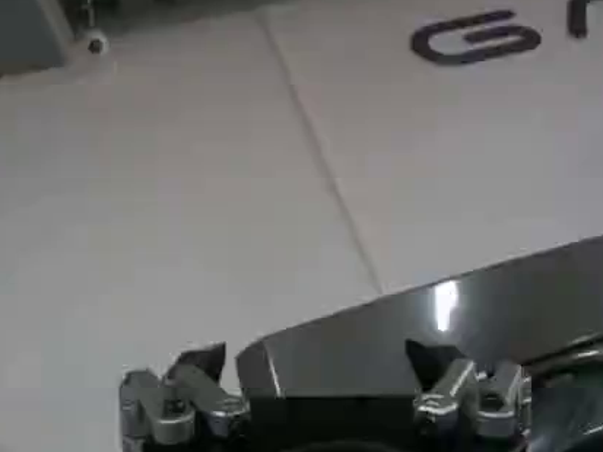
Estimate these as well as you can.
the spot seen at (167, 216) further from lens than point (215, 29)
no

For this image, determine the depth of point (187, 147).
179 centimetres

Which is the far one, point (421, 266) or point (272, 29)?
point (272, 29)

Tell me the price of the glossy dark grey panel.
Can't tell from the photo.

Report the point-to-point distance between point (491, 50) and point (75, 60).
184 centimetres

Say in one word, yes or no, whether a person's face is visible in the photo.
No

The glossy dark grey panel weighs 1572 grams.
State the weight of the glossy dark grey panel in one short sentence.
The glossy dark grey panel weighs 1572 grams.

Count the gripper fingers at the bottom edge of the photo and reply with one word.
Two

